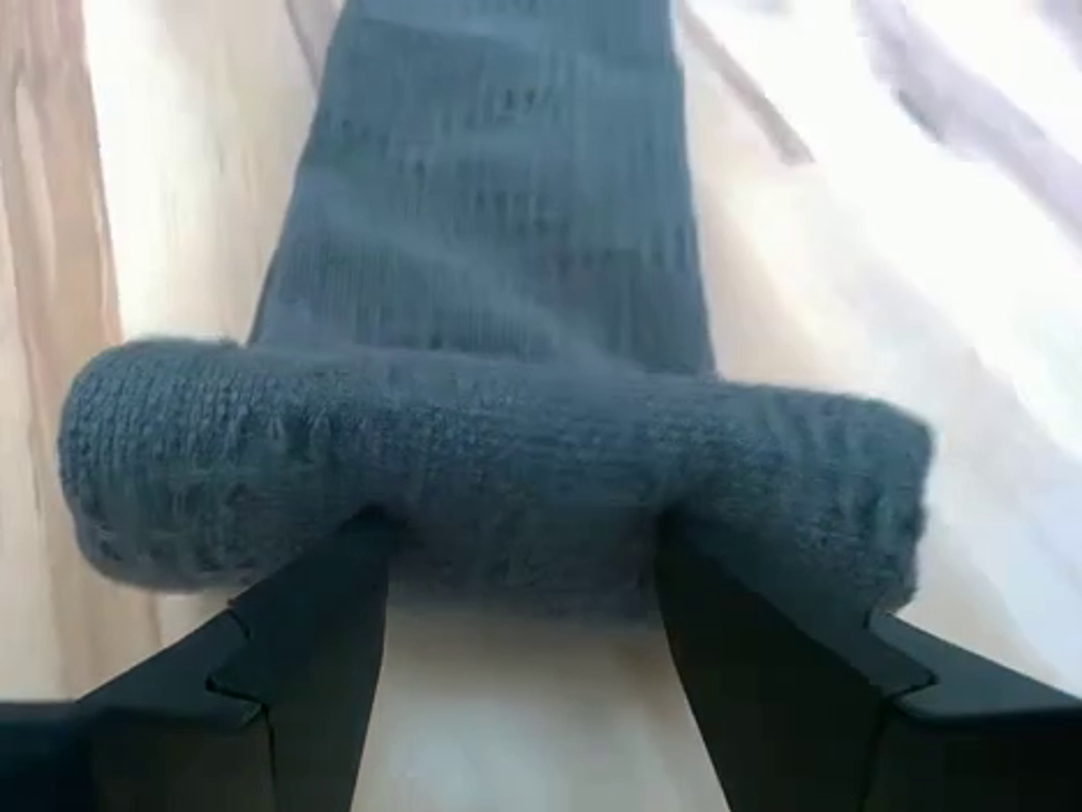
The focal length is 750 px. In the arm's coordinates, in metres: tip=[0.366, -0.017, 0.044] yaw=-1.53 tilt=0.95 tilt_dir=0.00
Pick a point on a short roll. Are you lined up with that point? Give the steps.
Short roll: at (498, 496)
Going straight down, the gripper lands at: (534, 548)
Offset right in the picture ~ -0.006 m
Offset up in the picture ~ 0.005 m
Picture right, in the arm's axes = (cos(yaw), sin(yaw)) = (cos(-1.53), sin(-1.53)) = (0.041, -0.999)
Picture up, in the arm's axes = (-sin(yaw), cos(yaw)) = (0.999, 0.041)
Move = offset right * picture right + offset up * picture up = -0.006 * (0.041, -0.999) + 0.005 * (0.999, 0.041) = (0.005, 0.006) m
New position = tip + move = (0.366, -0.017) + (0.005, 0.006) = (0.371, -0.011) m
Length of the move = sqrt(0.005**2 + 0.006**2) = 0.008 m
Lined up (within 0.02 m)? 0.008 < 0.02, so yes
